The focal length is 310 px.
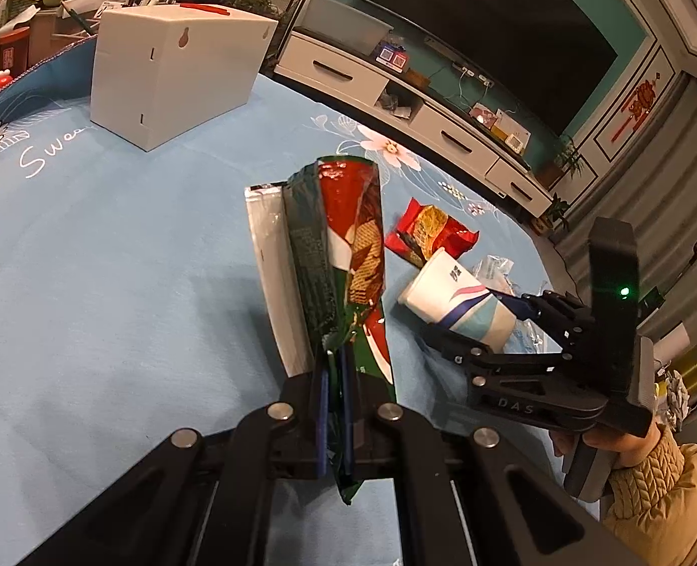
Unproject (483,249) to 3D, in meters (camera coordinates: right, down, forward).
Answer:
(0.182, -0.044, 0.387)

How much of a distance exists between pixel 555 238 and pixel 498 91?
1.430 m

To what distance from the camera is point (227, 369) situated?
15.0 centimetres

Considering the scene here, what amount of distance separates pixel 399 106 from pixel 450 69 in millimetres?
468

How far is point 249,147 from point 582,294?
262.3cm

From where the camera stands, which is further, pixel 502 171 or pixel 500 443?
pixel 502 171

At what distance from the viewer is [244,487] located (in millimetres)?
51

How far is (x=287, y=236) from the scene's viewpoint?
0.356ft

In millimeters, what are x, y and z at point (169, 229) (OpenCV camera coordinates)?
(-119, -35, 180)

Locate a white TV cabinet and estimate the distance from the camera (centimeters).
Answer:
[421, 103], 152.8 centimeters

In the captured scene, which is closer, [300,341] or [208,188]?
[300,341]

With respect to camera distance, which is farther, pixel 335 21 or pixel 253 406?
pixel 335 21

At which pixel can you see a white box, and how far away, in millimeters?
(169, 68), 165 millimeters

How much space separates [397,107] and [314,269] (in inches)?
72.61

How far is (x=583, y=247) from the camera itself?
2064mm

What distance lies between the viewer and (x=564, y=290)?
184.5 centimetres

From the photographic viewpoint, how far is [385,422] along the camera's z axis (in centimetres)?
7.6

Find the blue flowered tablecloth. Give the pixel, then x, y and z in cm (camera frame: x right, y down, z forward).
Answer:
[94,278], at (-14.6, -0.1, 13.4)

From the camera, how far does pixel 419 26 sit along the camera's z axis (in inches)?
52.58

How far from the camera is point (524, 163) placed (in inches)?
69.71
